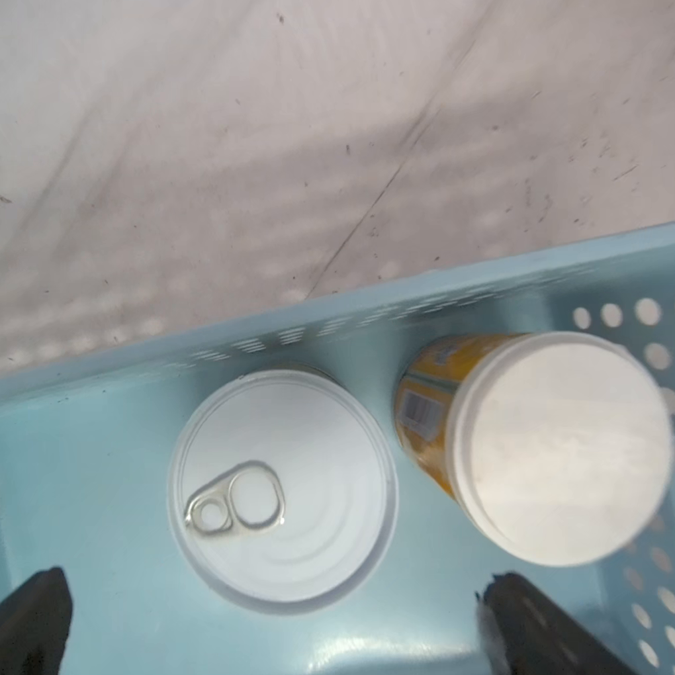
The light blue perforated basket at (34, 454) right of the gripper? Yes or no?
no
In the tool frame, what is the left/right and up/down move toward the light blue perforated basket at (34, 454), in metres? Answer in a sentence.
The sideways and vertical offset from the gripper's axis to the light blue perforated basket at (34, 454) is 0.114 metres to the left and 0.047 metres down.
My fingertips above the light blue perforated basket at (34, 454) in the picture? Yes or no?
No.
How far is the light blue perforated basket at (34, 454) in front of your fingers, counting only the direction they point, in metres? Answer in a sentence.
Along the tool axis, the light blue perforated basket at (34, 454) sits beyond the tool tip by 0.101 metres.
